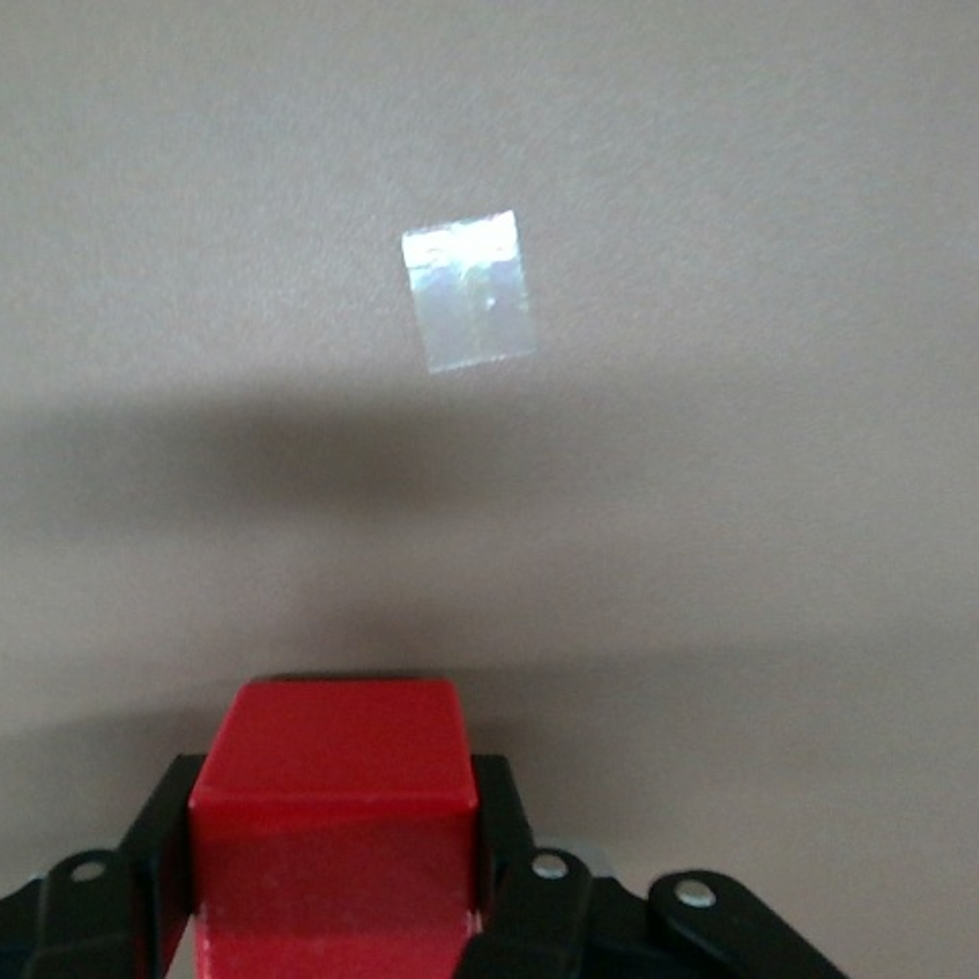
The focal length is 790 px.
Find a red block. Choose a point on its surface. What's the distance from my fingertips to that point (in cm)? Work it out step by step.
Where the fingertips would meet: pixel (338, 797), depth ~ 16.4 cm
Red block: pixel (333, 800), depth ~ 12.7 cm
Forward = object depth - fingertip depth = 12.7 - 16.4 = -3.7 cm
Right of the fingertips ~ 0.2 cm
Down from the fingertips ~ -1.3 cm
Straight-line distance = sqrt(forward**2 + right**2 + down**2) = sqrt((-3.7)**2 + 0.2**2 + (-1.3)**2) = 3.9 cm
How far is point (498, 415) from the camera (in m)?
0.17
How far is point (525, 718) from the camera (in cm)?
18.0
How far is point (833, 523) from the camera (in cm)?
17.5
